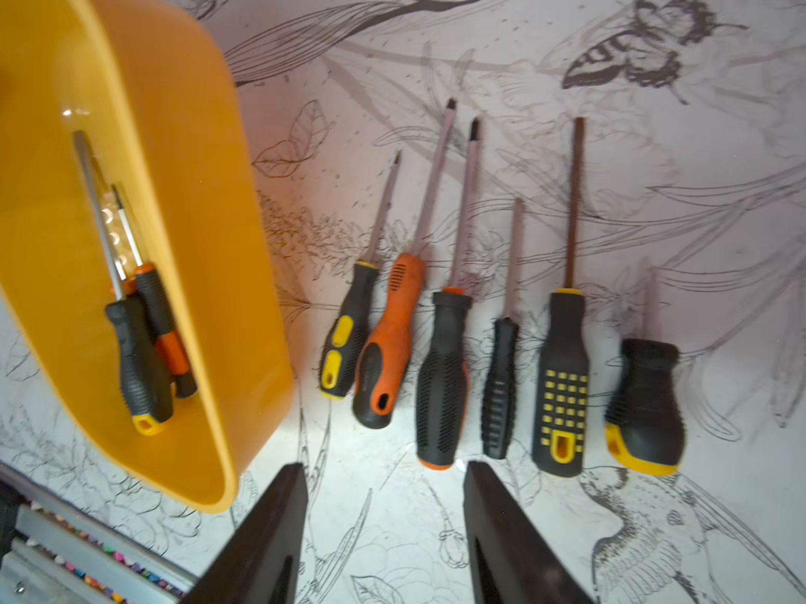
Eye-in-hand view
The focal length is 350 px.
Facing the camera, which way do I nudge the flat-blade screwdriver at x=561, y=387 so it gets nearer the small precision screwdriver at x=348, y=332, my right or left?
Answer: right
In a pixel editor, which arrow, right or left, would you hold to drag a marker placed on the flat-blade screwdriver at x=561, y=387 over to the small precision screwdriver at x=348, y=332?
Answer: left
